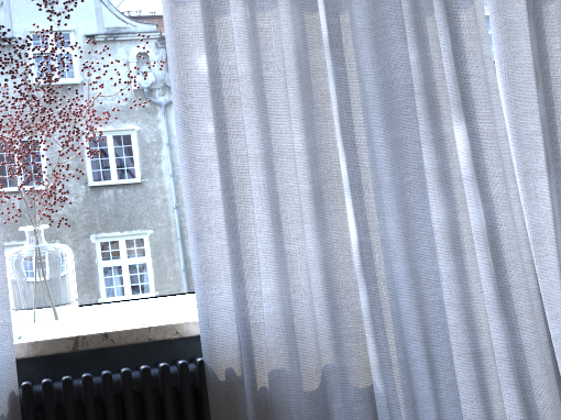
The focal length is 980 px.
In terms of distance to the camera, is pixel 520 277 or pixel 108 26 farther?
pixel 108 26

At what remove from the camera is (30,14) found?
2.77 metres

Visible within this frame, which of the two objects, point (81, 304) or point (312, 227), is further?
point (81, 304)

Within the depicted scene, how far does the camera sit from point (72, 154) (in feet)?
9.02

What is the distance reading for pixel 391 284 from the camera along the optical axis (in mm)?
2461

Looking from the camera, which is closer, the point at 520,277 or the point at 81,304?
the point at 520,277

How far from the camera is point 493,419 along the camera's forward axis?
2.45 metres

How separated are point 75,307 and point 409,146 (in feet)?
3.11

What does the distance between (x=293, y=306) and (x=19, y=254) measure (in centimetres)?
69

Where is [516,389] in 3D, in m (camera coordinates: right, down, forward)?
(0.62, 0.47, 2.53)

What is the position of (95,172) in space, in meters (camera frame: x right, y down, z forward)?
(-0.51, -0.10, 2.76)

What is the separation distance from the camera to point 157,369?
2.42 m

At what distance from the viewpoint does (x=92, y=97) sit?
2674 millimetres

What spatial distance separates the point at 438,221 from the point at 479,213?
0.40 feet

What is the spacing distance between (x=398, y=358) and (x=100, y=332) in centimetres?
75

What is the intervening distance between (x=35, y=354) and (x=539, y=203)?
1.37 m

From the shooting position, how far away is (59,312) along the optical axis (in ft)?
8.09

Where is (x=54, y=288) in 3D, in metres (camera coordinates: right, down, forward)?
(-0.56, 0.20, 2.47)

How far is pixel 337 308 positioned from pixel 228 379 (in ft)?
1.06

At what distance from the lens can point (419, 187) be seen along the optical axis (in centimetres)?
249

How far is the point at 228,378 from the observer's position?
2.38m
